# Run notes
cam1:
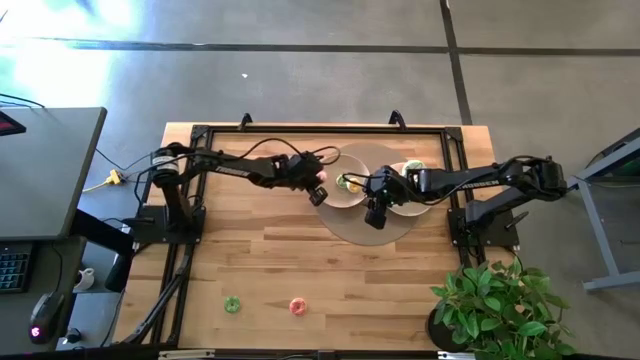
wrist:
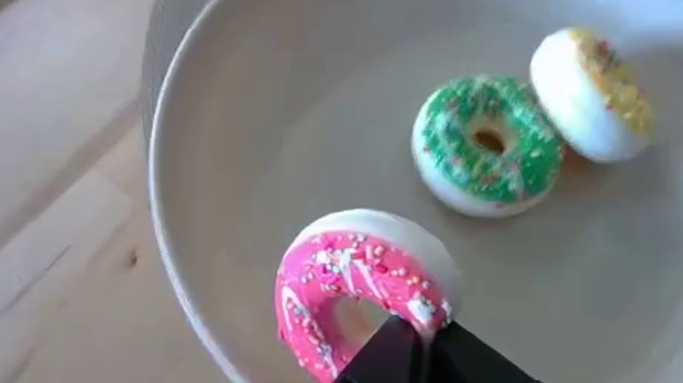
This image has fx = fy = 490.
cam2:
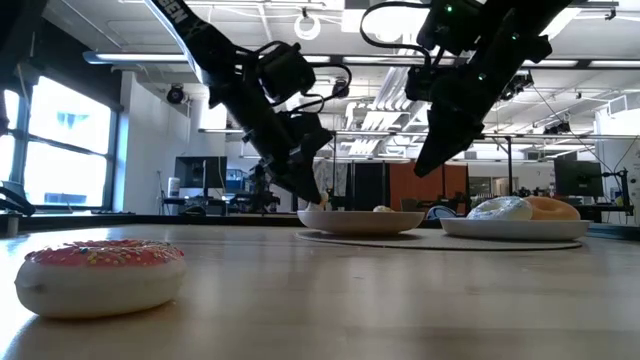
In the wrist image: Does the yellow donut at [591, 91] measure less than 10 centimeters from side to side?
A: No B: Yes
B
